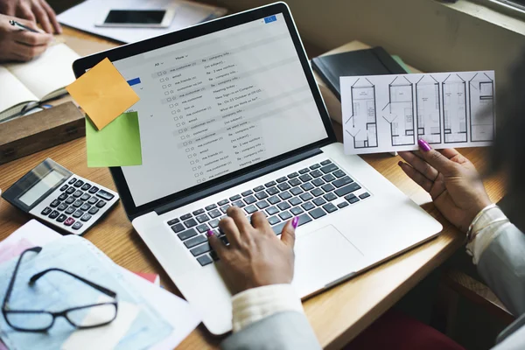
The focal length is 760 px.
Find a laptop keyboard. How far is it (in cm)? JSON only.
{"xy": [274, 203], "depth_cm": 103.1}
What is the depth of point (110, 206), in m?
1.044
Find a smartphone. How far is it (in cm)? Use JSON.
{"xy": [136, 18], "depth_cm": 140.5}
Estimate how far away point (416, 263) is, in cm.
97.2
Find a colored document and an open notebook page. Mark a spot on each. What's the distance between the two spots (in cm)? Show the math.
Colored document: pixel (417, 111), depth: about 109.3 cm
Open notebook page: pixel (46, 71), depth: about 126.8 cm
Difference across the image: about 58.7 cm
Depth difference = 126.8 - 109.3 = 17.5 cm
Straight-line distance = sqrt(difference across the image^2 + depth difference^2) = sqrt(58.7^2 + 17.5^2) = 61.3 cm
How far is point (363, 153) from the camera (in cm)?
109.7
